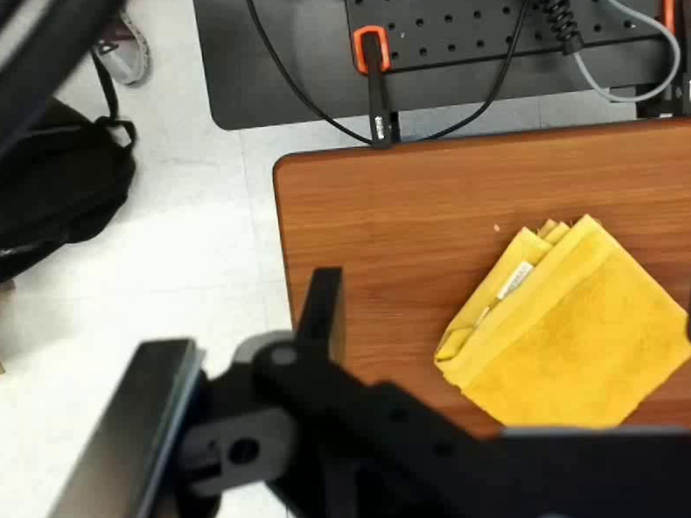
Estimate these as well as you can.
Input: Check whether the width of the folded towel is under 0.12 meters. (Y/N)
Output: N
